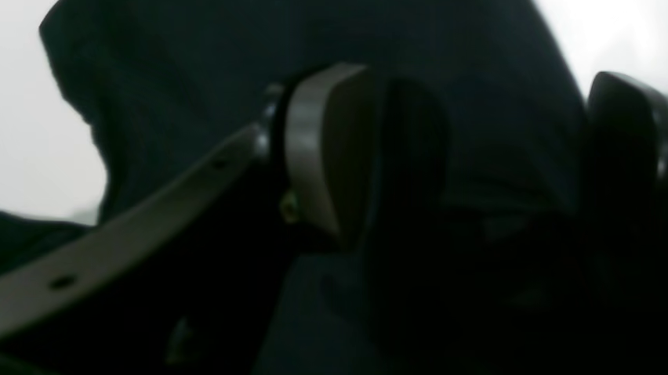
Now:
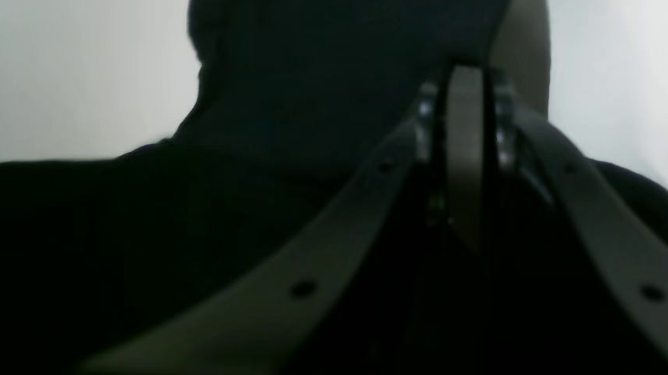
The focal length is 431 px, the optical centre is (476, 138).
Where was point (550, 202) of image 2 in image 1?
on the gripper
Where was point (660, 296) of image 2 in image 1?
on the gripper
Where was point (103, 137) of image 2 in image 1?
[17, 173]
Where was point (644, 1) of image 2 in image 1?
out of view
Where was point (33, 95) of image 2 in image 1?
out of view
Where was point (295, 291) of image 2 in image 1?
on the gripper
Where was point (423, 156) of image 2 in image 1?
on the gripper
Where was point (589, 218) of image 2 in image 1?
on the gripper
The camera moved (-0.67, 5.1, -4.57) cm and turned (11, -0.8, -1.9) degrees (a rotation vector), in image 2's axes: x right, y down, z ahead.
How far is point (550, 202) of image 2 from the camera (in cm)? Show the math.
Same point in image 1: it moves with the camera, so can't triangulate
Depth by eye ≈ 8.1 cm
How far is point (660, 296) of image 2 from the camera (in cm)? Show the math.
Same point in image 1: it moves with the camera, so can't triangulate
Depth by eye ≈ 5.7 cm
